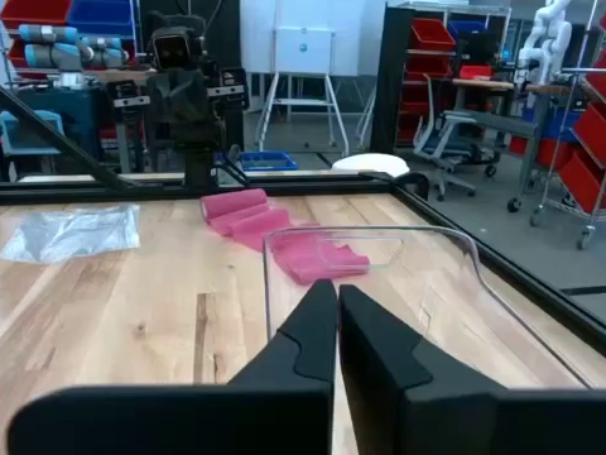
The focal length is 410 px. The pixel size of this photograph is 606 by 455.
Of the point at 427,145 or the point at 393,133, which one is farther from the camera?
the point at 393,133

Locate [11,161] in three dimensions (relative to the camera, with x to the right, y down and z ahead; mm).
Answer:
(-1658, -378, 2295)

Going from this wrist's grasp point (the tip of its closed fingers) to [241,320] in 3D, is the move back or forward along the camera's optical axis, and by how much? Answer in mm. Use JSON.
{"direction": "forward", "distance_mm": 289}

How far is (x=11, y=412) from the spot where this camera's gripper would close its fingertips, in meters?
0.300

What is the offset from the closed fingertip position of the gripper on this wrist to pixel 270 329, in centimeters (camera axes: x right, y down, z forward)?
(-4.0, 7.7, 27.8)

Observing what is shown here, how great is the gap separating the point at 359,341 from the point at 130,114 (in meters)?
0.555

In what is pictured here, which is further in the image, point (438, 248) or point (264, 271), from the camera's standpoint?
point (438, 248)

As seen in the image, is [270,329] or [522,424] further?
[270,329]

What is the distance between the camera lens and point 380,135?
14.145ft

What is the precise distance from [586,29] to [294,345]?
3.438m

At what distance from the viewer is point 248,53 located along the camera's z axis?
4423 mm

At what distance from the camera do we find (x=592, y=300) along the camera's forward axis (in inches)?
81.31

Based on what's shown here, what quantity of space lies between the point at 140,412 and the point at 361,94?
5.162 metres

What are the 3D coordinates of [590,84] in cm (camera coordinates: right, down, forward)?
(179.5, -89.7, 256.2)

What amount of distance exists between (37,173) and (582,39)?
361.8 centimetres

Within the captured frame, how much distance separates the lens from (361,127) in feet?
15.836

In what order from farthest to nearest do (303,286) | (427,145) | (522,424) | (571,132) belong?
1. (427,145)
2. (571,132)
3. (303,286)
4. (522,424)

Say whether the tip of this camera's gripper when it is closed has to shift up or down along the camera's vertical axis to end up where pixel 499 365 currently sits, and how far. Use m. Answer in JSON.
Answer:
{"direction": "down", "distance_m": 0.100}

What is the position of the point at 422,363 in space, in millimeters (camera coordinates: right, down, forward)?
(19, 22, 65)

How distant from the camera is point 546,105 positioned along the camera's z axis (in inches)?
116.47

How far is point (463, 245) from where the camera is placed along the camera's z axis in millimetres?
572

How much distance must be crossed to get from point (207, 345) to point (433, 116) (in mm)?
3545

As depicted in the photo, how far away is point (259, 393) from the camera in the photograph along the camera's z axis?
3.5cm

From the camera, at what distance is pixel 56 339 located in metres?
0.360

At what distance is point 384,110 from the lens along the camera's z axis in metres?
4.279

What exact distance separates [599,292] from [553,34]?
5.914 feet

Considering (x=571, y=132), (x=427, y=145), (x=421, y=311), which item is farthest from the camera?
(x=427, y=145)
